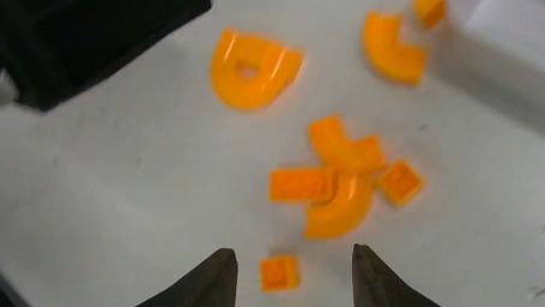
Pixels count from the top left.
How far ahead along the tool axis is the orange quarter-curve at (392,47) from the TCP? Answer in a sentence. I'd say 115 mm.
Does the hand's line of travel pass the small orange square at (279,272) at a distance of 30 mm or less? No.
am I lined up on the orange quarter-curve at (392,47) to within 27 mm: No.
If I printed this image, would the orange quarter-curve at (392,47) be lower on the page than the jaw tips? No.
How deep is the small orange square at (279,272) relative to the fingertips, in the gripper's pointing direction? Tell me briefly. Around 37 mm forward.
